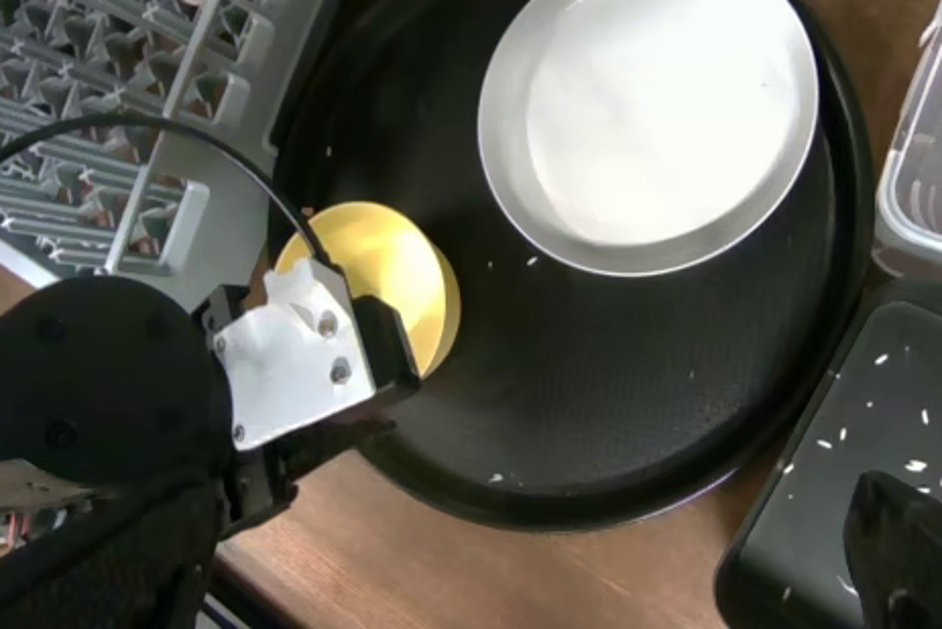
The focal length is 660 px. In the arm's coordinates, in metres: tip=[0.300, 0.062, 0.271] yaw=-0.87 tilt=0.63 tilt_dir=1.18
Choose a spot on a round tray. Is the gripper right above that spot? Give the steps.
Round tray: at (617, 383)
Going straight down, the gripper lands at: (694, 387)
Gap right in the image ≈ -0.042 m
Gap up in the image ≈ 0.001 m
Image right, in the arm's axes = (cos(yaw), sin(yaw)) = (cos(-0.87), sin(-0.87)) = (0.645, -0.764)
Image up, in the arm's axes = (-sin(yaw), cos(yaw)) = (0.764, 0.645)
Move = gap right × image right + gap up × image up = -0.042 × (0.645, -0.764) + 0.001 × (0.764, 0.645) = (-0.026, 0.033) m
Goal = tip + move = (0.300, 0.062) + (-0.026, 0.033) = (0.274, 0.095) m
Length of the move = √((-0.026)² + 0.033²) = 0.042 m
Lined up (within 0.02 m)? 0.042 ≥ 0.02, so no
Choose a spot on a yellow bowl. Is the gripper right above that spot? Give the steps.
Yellow bowl: at (395, 265)
Going straight down, the gripper lands at: (694, 387)
Gap right in the image ≈ -0.162 m
Gap up in the image ≈ 0.066 m
Image right, in the arm's axes = (cos(yaw), sin(yaw)) = (cos(-0.87), sin(-0.87)) = (0.645, -0.764)
Image up, in the arm's axes = (-sin(yaw), cos(yaw)) = (0.764, 0.645)
Move = gap right × image right + gap up × image up = -0.162 × (0.645, -0.764) + 0.066 × (0.764, 0.645) = (-0.054, 0.166) m
Goal = tip + move = (0.300, 0.062) + (-0.054, 0.166) = (0.246, 0.228) m
Length of the move = √((-0.054)² + 0.166²) = 0.175 m
Lined up (within 0.02 m)? 0.175 ≥ 0.02, so no
